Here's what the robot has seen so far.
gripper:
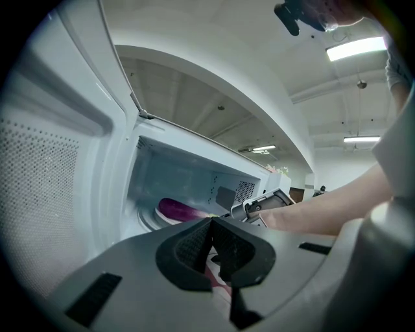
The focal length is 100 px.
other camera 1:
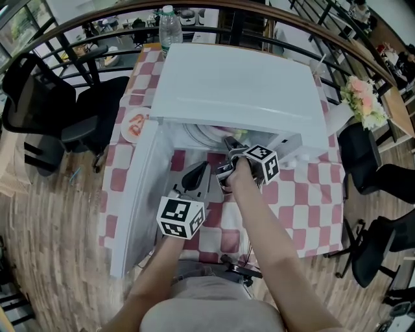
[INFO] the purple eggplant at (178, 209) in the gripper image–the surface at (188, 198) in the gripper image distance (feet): 0.6
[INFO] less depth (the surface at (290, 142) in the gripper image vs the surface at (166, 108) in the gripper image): surface at (290, 142) in the gripper image
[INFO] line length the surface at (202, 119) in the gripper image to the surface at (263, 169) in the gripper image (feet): 13.8
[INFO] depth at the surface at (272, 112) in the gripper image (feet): 4.5
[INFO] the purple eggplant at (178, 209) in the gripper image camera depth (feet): 0.8
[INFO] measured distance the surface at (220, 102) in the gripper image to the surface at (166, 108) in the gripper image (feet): 7.8
